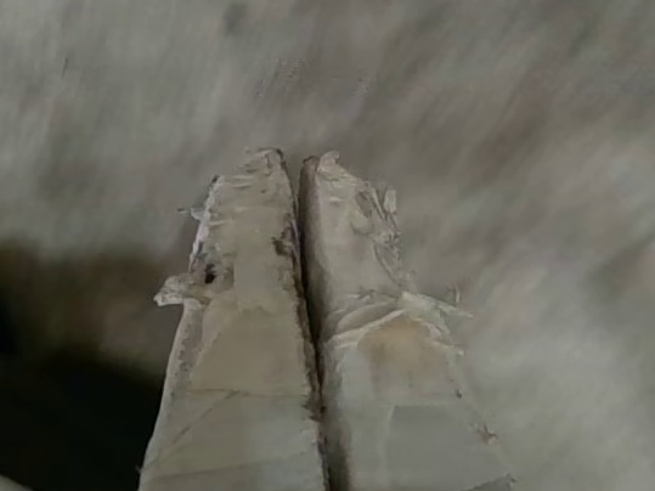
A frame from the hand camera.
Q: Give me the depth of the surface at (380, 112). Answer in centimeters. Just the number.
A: 53.5
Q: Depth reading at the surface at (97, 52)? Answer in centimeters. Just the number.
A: 52.3
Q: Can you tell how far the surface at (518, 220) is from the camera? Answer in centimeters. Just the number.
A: 56.2
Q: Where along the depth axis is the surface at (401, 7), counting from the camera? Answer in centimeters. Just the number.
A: 50.7
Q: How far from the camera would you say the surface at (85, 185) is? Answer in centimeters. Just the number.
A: 56.3
